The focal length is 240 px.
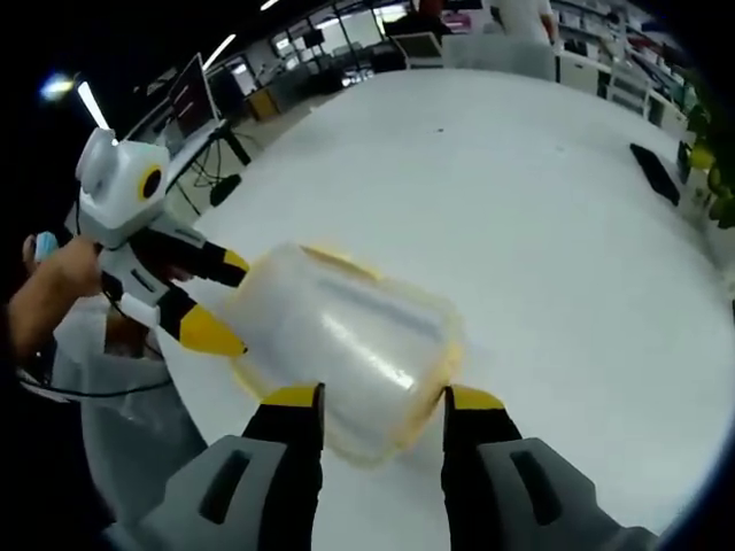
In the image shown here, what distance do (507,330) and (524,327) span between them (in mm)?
16

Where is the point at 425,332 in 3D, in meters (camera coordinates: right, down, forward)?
(0.039, 0.043, 0.190)

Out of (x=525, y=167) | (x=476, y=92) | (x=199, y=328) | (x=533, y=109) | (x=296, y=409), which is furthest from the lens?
(x=476, y=92)

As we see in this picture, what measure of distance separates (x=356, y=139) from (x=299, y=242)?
26.1 centimetres

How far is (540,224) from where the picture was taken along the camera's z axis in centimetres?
21.6

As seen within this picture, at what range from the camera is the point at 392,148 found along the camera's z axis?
1.185 feet

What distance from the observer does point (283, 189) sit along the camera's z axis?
0.393 metres

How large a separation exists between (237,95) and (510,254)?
18.785 ft

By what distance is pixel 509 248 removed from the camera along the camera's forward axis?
0.214m

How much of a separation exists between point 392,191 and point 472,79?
59.9 cm

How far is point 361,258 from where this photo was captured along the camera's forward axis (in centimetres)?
25.7

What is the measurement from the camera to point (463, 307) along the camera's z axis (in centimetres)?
20.0

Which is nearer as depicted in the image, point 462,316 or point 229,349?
point 229,349

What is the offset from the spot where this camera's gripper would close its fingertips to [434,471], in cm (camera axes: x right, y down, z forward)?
(3.2, 9.0, 1.1)

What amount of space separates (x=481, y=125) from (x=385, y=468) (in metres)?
0.499

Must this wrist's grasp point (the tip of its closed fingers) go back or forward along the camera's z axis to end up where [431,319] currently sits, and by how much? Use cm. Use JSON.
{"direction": "forward", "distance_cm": 6.9}

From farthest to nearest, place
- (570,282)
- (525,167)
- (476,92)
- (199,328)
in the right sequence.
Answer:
(476,92)
(525,167)
(570,282)
(199,328)

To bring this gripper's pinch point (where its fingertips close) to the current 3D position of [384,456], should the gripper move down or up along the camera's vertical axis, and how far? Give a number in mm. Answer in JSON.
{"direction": "down", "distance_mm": 80}

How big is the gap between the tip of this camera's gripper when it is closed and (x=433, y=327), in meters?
0.075

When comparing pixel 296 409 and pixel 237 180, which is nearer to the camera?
pixel 296 409

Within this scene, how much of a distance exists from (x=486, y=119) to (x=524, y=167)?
167 millimetres

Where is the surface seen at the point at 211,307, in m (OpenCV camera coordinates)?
(-0.244, 0.041, 0.297)

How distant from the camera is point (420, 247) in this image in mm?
244

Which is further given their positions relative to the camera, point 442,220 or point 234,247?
point 234,247

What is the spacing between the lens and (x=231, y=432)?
19.3 cm

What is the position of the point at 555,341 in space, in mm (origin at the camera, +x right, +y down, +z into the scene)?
(148, 52, 159)

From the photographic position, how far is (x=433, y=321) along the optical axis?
19.6 centimetres
